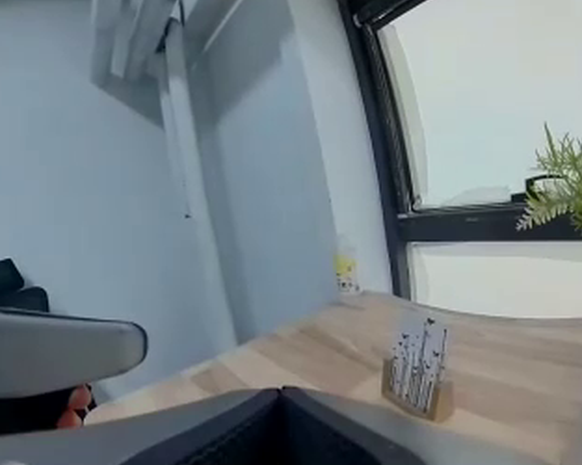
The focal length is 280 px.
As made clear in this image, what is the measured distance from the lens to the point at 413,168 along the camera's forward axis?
93.0 centimetres

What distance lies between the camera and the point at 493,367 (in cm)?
35.2

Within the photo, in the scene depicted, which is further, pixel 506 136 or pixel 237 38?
pixel 237 38

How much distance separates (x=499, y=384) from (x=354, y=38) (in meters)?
1.080

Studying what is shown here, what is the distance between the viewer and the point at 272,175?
1.047m

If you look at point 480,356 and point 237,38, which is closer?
point 480,356

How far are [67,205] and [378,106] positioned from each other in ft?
5.100

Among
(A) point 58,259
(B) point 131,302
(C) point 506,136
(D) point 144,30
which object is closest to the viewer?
(C) point 506,136

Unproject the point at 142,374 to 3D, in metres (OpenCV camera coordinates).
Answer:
(-0.870, 0.828, 1.397)

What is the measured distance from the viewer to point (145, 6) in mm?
902

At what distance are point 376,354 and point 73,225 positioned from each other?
1.556 m

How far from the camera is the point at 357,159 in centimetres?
89.7

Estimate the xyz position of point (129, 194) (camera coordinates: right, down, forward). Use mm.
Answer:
(-920, -226, 1456)

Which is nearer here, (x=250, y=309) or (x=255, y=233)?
(x=255, y=233)

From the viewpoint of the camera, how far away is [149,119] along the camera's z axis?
1.541m

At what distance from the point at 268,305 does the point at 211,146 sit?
2.857 ft

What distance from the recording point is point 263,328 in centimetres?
138.2

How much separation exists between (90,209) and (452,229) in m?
1.682

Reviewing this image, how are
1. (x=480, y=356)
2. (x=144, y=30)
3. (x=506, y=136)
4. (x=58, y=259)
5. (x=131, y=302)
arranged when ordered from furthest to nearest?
(x=131, y=302) → (x=58, y=259) → (x=144, y=30) → (x=506, y=136) → (x=480, y=356)

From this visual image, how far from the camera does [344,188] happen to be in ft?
2.803

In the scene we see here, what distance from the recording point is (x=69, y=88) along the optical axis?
4.100ft

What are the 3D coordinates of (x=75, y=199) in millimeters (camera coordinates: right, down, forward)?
(-1157, -188, 1276)

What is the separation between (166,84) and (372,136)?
0.999 meters
